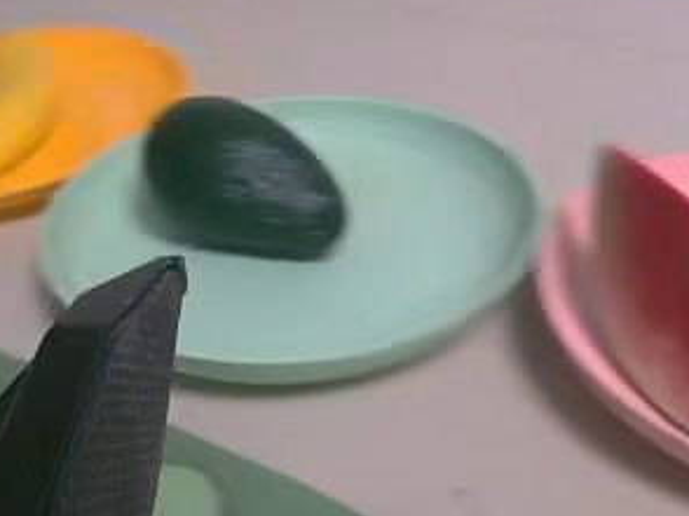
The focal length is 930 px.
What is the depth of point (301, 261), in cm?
35.2
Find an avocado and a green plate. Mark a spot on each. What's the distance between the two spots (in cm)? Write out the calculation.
Avocado: pixel (242, 188), depth ≈ 34.0 cm
Green plate: pixel (446, 212), depth ≈ 37.5 cm
Offset in the image plane ≈ 7.8 cm
Depth offset = 37.5 − 34.0 = 3.5 cm
Straight-line distance = √(offset in the image plane² + depth offset²) = √(7.8² + 3.5²) = 8.5 cm
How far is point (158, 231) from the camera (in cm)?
36.8
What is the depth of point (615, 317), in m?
0.28
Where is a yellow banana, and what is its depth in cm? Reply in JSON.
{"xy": [8, 123], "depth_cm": 41.2}
